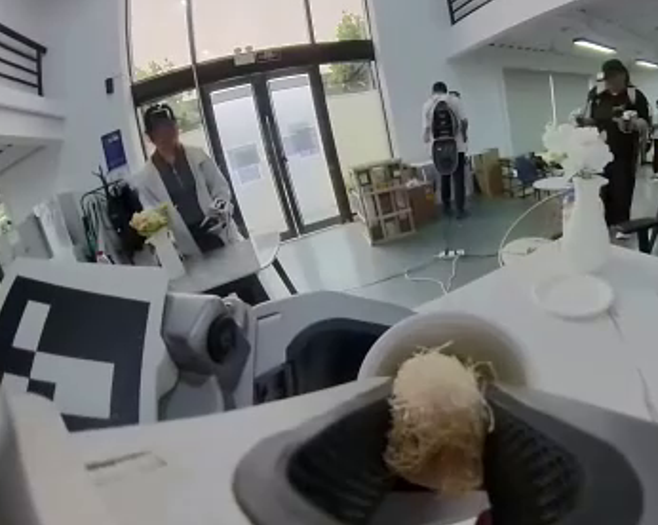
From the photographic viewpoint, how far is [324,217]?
4.453 meters

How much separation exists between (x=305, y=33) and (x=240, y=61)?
99.5cm

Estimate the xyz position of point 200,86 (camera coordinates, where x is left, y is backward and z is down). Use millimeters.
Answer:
(1914, -3714, -2294)

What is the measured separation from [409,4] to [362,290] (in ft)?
13.892

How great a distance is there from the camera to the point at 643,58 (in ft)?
7.370

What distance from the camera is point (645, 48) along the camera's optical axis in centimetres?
198.2

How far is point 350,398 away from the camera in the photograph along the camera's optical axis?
88 millimetres

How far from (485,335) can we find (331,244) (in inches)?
144.14

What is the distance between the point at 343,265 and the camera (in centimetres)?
304.1

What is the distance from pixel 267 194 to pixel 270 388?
170.78 inches

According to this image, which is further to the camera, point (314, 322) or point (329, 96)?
point (329, 96)

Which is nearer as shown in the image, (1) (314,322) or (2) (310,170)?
(1) (314,322)

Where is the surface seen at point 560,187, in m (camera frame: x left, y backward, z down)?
(-1.393, -1.339, -0.469)

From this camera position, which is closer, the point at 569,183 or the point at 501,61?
the point at 569,183

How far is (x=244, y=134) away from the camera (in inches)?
157.96

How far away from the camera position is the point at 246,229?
4302 mm

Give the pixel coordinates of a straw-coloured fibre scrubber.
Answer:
(436, 419)

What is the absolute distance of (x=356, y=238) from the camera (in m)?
3.657
